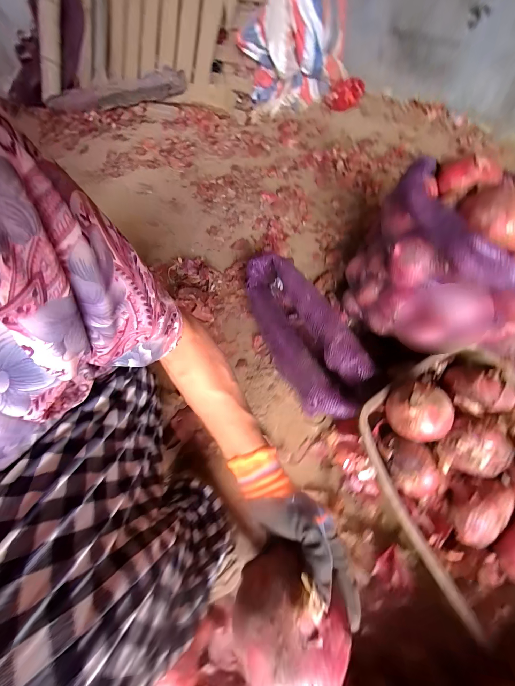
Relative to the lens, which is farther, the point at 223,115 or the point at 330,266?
the point at 223,115

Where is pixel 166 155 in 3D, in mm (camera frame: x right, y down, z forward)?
(-424, -871, 1251)

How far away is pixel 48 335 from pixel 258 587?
0.901 feet

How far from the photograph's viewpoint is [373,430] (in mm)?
483

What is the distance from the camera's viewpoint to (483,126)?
121.7 centimetres

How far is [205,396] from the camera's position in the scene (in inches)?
11.86

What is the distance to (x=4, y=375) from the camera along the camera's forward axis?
0.497 ft

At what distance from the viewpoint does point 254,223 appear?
974 mm

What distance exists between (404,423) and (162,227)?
100.1 cm

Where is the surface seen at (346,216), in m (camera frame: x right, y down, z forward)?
(0.310, -0.439, 0.933)

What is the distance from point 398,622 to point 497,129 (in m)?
1.789

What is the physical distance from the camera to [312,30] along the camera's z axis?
1247 millimetres

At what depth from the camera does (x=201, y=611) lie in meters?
0.330

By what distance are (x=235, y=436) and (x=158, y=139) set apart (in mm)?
1757

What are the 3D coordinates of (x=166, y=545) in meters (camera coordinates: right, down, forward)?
(-0.090, 0.201, 0.266)

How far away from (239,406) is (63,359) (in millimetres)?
183

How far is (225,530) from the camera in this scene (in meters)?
0.402

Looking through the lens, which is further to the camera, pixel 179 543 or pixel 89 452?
pixel 179 543

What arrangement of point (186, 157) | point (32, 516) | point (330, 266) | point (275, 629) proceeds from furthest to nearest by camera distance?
point (186, 157) > point (330, 266) > point (275, 629) > point (32, 516)

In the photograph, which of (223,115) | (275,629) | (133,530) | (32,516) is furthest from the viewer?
(223,115)

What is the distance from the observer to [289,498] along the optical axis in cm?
27.4

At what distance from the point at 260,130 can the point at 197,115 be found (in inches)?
13.58

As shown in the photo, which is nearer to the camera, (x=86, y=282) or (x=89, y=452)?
(x=86, y=282)
